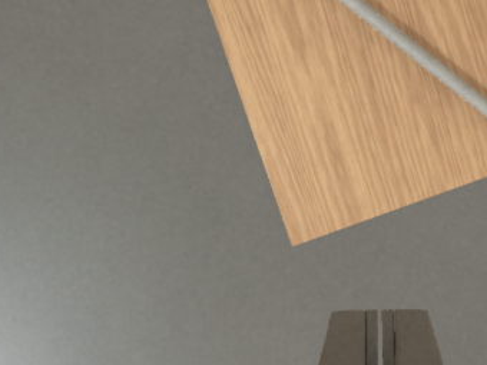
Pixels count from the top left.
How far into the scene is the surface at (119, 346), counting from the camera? 35.9 centimeters.
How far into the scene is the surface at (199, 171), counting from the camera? 35.2 centimeters.
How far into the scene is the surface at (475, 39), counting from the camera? 34.8 centimeters.
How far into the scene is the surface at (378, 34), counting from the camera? 34.6 centimeters.
